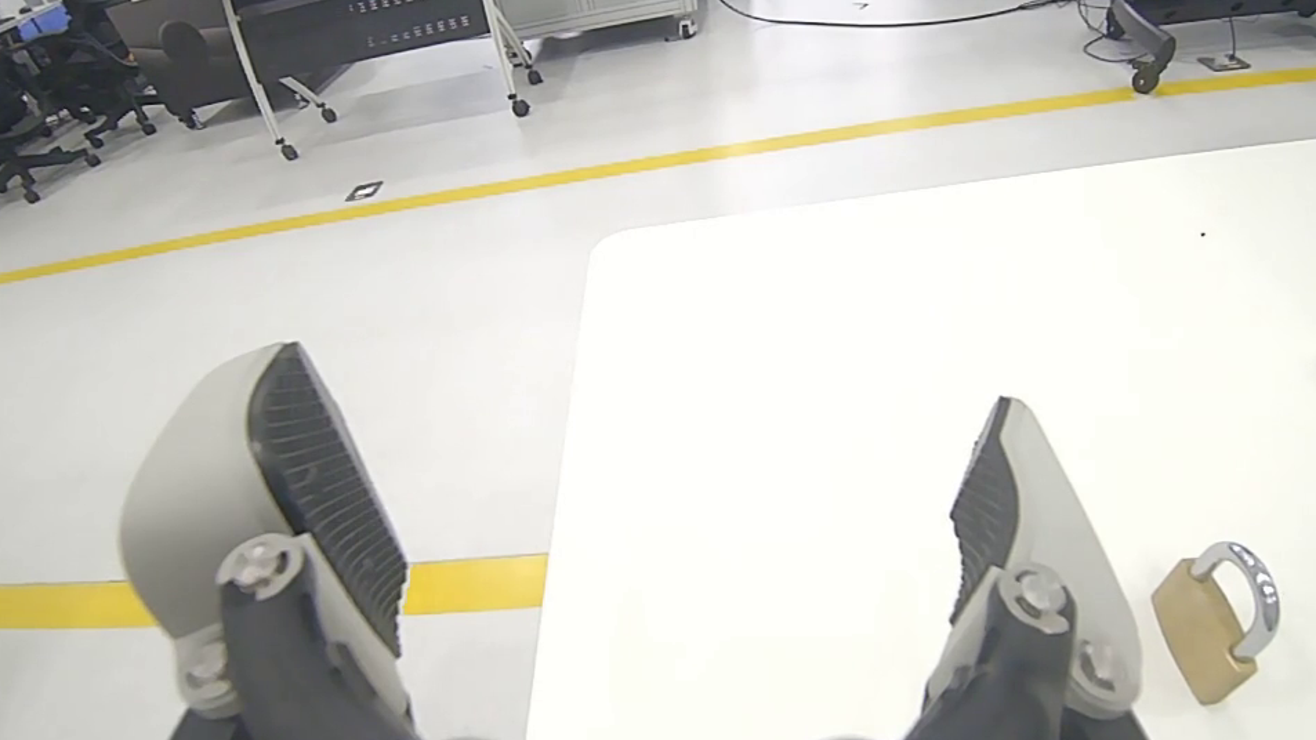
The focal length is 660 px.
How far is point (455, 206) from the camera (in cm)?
220.3
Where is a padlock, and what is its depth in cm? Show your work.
Pixel: (1217, 633)
Edges: (1192, 559), (1252, 674)
Size in pixels = √((1252 - 1192)² + (674 - 559)²) = 130 px
Actual size ≈ 4.3 cm
Distance from the camera = focal length · actual size / size in pixels = 660 · 4.3 / 130 = 21.8 cm
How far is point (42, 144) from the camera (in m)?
3.602
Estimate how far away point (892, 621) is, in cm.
28.1
